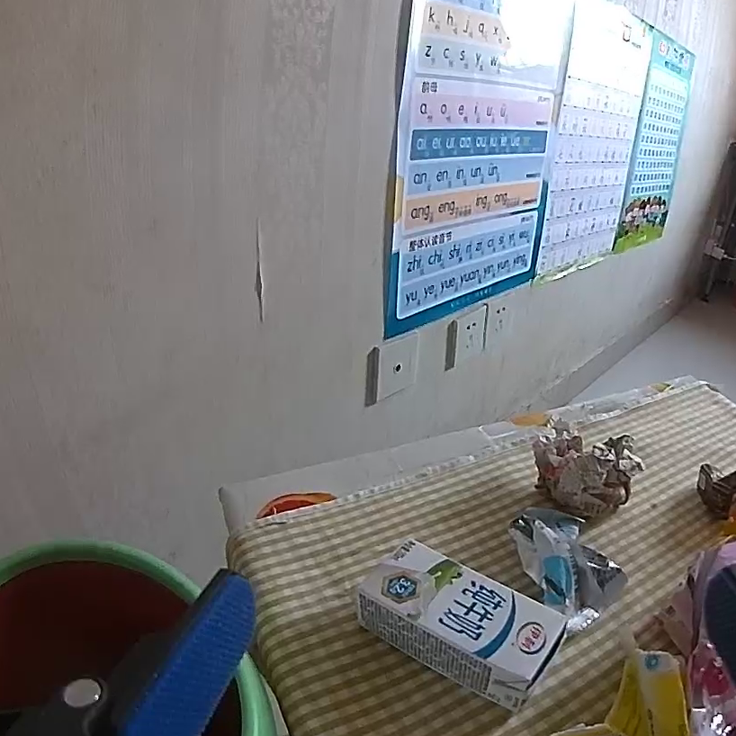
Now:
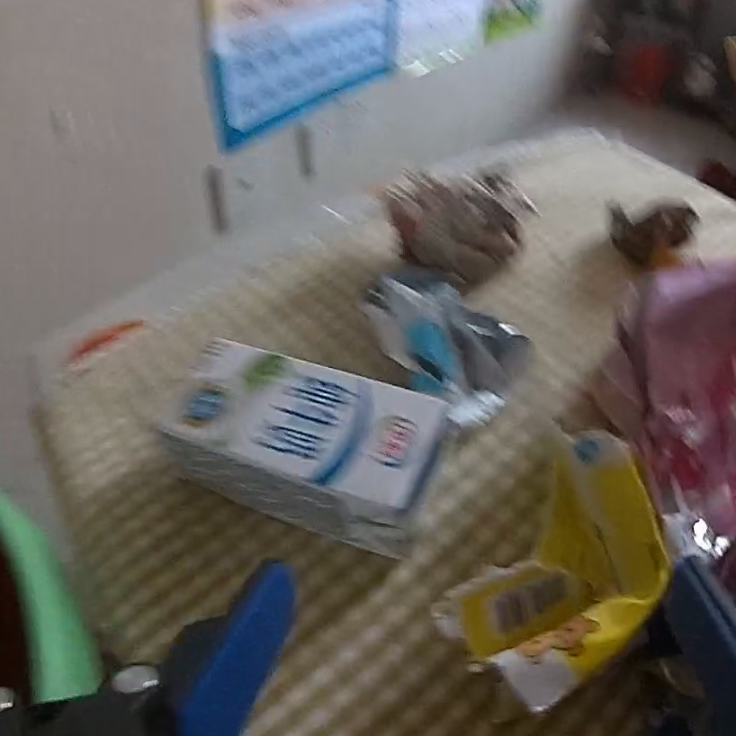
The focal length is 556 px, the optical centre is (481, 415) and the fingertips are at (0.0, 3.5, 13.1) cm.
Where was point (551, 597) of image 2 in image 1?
out of view
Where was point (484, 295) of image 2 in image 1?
[596, 531]
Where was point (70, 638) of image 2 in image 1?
[269, 720]
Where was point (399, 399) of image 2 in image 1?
[535, 609]
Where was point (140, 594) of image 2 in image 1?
[322, 701]
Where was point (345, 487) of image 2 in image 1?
[496, 661]
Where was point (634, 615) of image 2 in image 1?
out of view
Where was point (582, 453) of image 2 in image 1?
[648, 662]
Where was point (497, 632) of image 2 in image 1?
out of view
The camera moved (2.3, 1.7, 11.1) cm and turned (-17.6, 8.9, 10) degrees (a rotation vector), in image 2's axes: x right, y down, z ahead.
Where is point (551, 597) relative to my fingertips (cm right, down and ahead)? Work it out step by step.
In image 1: out of view, so can't triangulate
Depth ≈ 17.7 cm
Right of the camera ≈ 2.3 cm
Down from the camera ≈ 6.0 cm
From the fingertips = (right, down, depth) − fingertips = (2.3, 6.0, 17.7) − (0.0, 3.5, 13.1) = (2.3, 2.5, 4.6) cm
Is that point where the fingertips would close? no
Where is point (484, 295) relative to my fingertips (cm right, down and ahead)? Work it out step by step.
In image 1: (596, 531)
Lens distortion: too large to triangulate
Depth ≈ 31.3 cm
Right of the camera = (x − centre x) × depth / focal length = (484 − 481) × 31.3 / 556 = 0.2 cm
Down from the camera = (y − centre y) × depth / focal length = (295 − 415) × 31.3 / 556 = -6.8 cm
From the fingertips = (right, down, depth) − fingertips = (0.2, -6.8, 31.3) − (0.0, 3.5, 13.1) = (0.2, -10.3, 18.2) cm
Is that point where the fingertips would close? no
